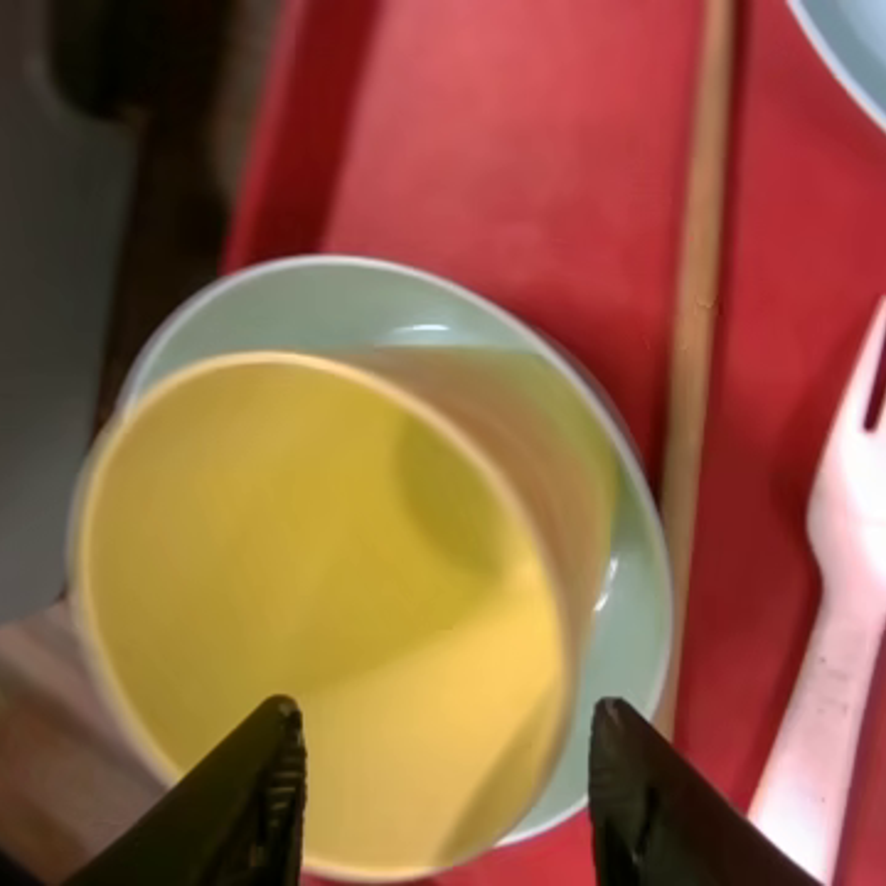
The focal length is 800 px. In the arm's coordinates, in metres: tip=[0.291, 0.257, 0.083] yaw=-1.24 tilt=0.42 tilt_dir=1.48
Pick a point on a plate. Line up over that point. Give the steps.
Plate: at (318, 303)
Going straight down, the gripper lands at: (603, 498)
Offset right in the image ≈ -0.046 m
Offset up in the image ≈ 0.044 m
Image right, in the arm's axes = (cos(yaw), sin(yaw)) = (cos(-1.24), sin(-1.24)) = (0.325, -0.946)
Image up, in the arm's axes = (-sin(yaw), cos(yaw)) = (0.946, 0.325)
Move = offset right · image right + offset up · image up = -0.046 · (0.325, -0.946) + 0.044 · (0.946, 0.325) = (0.027, 0.058) m
Goal = tip + move = (0.291, 0.257) + (0.027, 0.058) = (0.318, 0.315) m
Distance to move = √(0.027² + 0.058²) = 0.064 m
Lined up before the move (within 0.02 m)? 0.064 ≥ 0.02, so no
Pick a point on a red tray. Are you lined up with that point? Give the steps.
Red tray: at (471, 139)
Going straight down, the gripper lands at: (603, 498)
Offset right in the image ≈ -0.033 m
Offset up in the image ≈ 0.077 m
Image right, in the arm's axes = (cos(yaw), sin(yaw)) = (cos(-1.24), sin(-1.24)) = (0.325, -0.946)
Image up, in the arm's axes = (-sin(yaw), cos(yaw)) = (0.946, 0.325)
Move = offset right · image right + offset up · image up = -0.033 · (0.325, -0.946) + 0.077 · (0.946, 0.325) = (0.062, 0.056) m
Goal = tip + move = (0.291, 0.257) + (0.062, 0.056) = (0.353, 0.313) m
Distance to move = √(0.062² + 0.056²) = 0.084 m
Lined up (within 0.02 m)? 0.084 ≥ 0.02, so no
